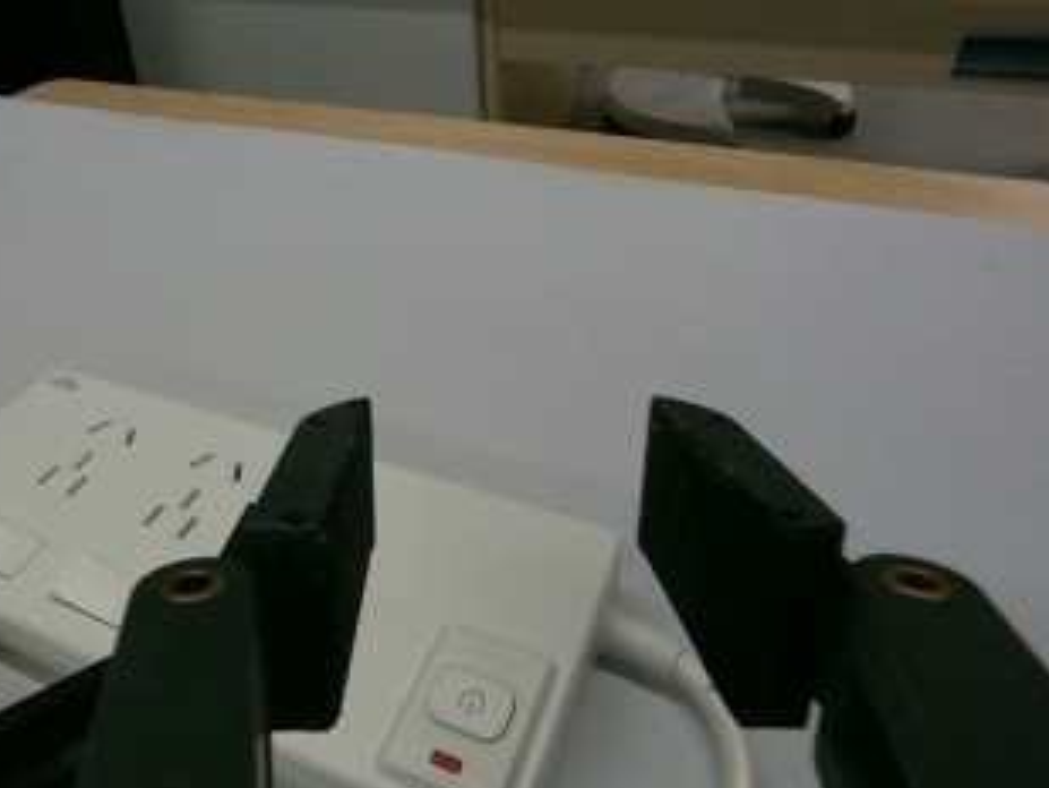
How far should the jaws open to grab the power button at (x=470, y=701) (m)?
0.012 m
